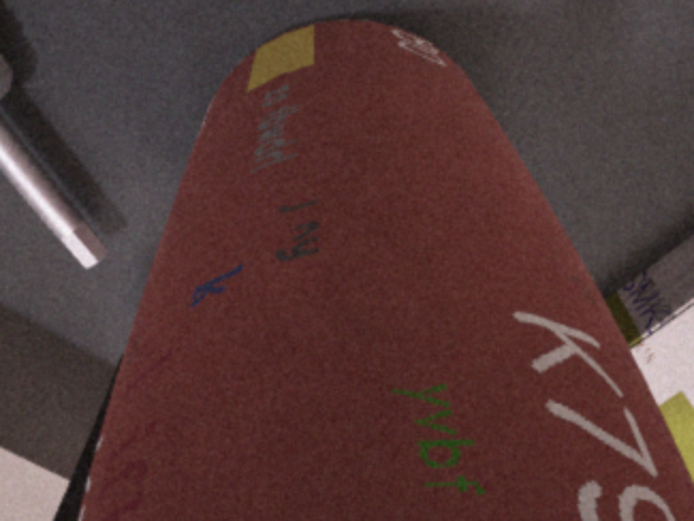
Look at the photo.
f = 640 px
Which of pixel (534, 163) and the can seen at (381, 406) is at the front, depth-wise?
The can seen at (381, 406)
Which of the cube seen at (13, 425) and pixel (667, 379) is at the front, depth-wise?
The cube seen at (13, 425)
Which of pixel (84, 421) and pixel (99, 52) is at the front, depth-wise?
Pixel (99, 52)
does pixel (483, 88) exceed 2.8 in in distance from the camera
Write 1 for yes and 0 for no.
1
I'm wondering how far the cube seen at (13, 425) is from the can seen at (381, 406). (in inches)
5.4 in
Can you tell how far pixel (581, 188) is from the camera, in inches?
6.0 in
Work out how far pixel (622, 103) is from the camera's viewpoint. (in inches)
5.5 in
